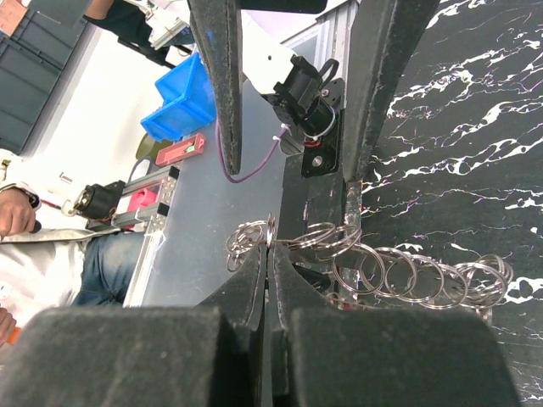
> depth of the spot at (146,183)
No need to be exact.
98 cm
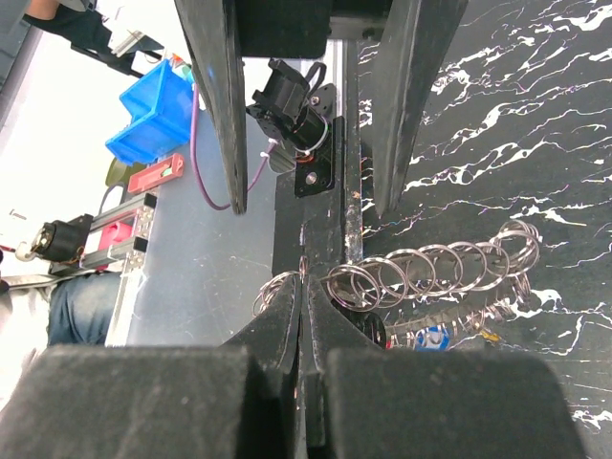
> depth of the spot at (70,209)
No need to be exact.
215 cm
